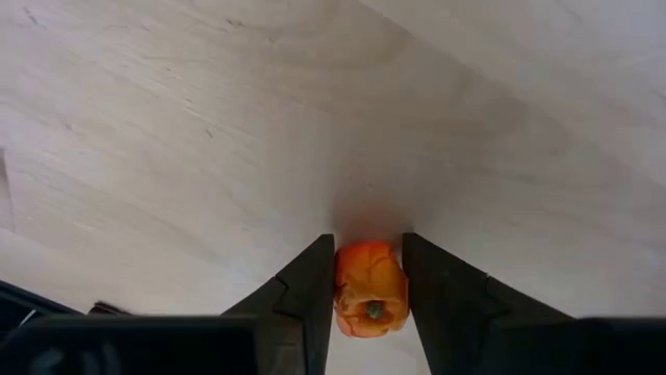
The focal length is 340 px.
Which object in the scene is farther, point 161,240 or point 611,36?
point 161,240

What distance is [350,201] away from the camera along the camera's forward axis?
0.360 ft

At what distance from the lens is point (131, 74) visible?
0.314ft

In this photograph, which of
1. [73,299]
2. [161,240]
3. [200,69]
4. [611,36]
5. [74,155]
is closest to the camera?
[611,36]

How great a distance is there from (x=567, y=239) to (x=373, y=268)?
0.201 feet

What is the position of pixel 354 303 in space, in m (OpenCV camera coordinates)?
(0.006, 0.035, 0.101)

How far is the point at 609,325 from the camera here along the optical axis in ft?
0.112

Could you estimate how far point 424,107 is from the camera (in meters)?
0.087

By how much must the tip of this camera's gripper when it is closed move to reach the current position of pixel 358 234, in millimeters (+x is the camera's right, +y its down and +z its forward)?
(-2, -2, 8)

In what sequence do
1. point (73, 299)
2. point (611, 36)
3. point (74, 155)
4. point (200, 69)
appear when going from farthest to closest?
point (73, 299) → point (74, 155) → point (200, 69) → point (611, 36)

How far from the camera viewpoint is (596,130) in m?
0.083

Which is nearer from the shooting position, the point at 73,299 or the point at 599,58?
the point at 599,58

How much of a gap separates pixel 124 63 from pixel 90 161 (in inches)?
1.81

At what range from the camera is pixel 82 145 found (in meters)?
0.115

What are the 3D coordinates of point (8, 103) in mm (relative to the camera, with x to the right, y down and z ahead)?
(-108, -28, 109)

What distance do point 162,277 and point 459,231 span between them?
131 millimetres

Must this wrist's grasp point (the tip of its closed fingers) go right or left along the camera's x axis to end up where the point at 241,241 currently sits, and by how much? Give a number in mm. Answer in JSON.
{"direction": "left", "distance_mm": 47}

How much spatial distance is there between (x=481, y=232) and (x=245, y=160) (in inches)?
3.12

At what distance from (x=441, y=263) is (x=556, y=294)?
0.068 metres

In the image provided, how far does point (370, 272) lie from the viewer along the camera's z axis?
4.07 inches

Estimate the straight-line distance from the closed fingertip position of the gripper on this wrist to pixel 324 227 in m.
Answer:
0.018

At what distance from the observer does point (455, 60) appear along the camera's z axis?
79 mm

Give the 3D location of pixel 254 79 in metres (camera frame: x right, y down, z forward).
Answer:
(-0.022, -0.029, 0.091)

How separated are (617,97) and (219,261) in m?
0.141

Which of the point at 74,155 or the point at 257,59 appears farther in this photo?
the point at 74,155

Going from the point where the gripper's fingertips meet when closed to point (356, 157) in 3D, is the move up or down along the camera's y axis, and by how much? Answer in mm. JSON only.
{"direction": "up", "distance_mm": 27}

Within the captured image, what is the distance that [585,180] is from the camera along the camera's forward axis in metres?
0.091
